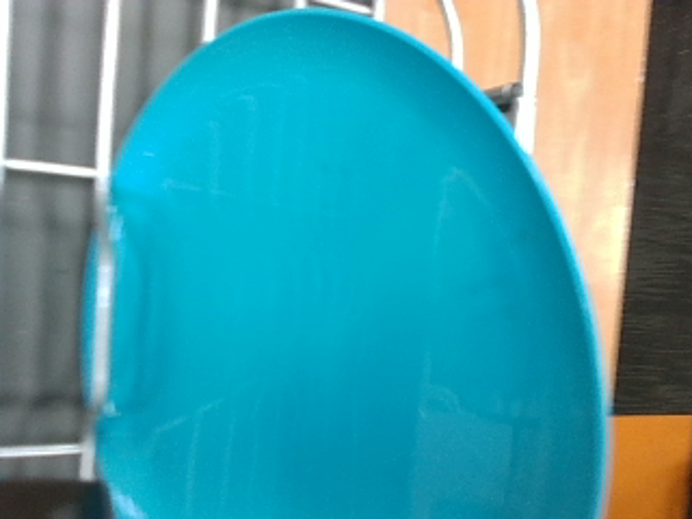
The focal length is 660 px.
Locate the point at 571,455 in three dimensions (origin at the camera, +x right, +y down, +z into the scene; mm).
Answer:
(41, 37, 126)

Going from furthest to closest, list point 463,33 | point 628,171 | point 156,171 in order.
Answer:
point 628,171 → point 463,33 → point 156,171

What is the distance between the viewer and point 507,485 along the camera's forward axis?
0.453 ft

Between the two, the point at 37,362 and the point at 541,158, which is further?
the point at 541,158

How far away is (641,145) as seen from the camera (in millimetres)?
1318

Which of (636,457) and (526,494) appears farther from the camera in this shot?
(636,457)

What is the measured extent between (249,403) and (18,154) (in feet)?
0.38

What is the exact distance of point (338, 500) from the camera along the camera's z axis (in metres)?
0.17

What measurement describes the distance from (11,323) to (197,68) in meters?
0.11

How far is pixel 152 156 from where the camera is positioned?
0.20m

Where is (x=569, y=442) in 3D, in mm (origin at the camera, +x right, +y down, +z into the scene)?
(40, 35, 126)

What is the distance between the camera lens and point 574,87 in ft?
1.15

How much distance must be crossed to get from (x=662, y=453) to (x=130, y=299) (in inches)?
56.53

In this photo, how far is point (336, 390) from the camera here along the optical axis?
0.17m

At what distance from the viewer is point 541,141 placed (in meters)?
0.35

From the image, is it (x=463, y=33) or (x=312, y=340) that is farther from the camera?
(x=463, y=33)

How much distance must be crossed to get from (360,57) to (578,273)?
2.77 inches

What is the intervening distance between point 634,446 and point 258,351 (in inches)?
53.77

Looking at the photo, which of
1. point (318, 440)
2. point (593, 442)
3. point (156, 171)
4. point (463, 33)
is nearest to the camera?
point (593, 442)

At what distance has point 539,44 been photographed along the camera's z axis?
339 mm

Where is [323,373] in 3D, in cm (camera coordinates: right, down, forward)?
(-0.9, 3.0, 17.2)

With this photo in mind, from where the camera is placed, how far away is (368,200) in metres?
0.16

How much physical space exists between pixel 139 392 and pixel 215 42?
11.3 cm
